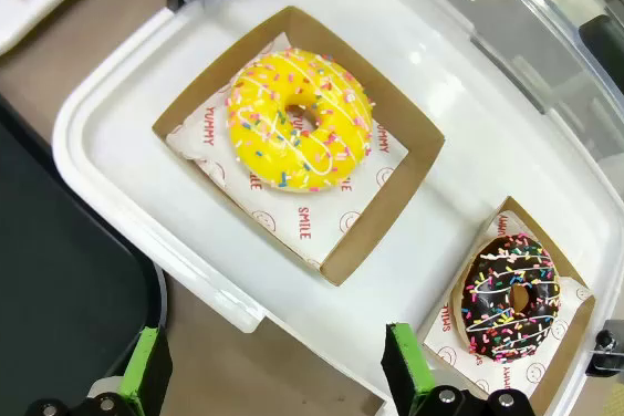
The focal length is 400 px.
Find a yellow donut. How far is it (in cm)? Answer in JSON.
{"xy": [295, 160], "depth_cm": 22.7}
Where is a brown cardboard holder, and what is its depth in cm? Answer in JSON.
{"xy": [402, 117], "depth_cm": 26.6}
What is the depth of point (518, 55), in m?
0.29
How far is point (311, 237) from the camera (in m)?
0.26
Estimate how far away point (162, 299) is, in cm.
22.0
